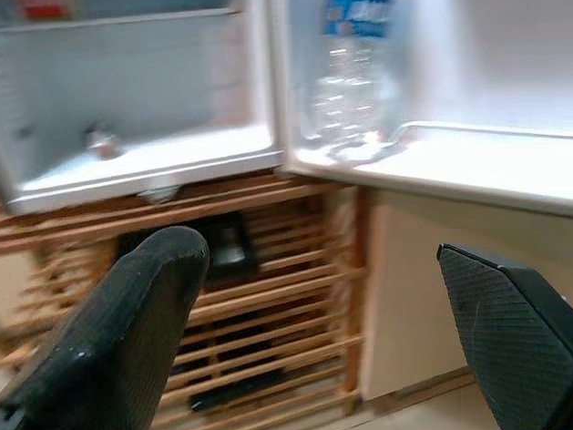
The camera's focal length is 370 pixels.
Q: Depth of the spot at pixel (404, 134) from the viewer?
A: About 41.1 centimetres.
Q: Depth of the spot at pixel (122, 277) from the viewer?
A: About 6.8 centimetres.
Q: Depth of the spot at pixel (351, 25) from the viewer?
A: About 33.9 centimetres.
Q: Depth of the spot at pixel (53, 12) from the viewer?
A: About 50.9 centimetres.
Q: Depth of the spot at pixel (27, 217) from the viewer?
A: About 51.2 centimetres.
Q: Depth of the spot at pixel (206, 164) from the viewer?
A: About 54.4 centimetres.
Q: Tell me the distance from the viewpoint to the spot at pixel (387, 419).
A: About 85.1 centimetres.
